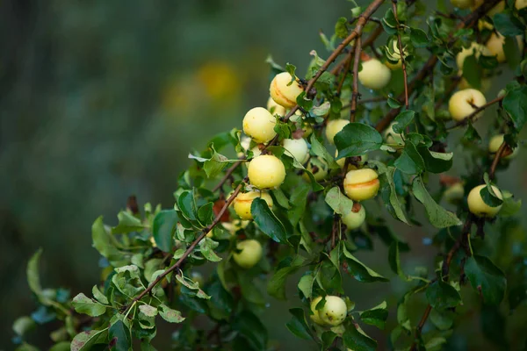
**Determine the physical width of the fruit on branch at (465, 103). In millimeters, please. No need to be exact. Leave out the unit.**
45

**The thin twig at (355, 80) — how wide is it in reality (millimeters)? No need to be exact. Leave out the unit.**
5

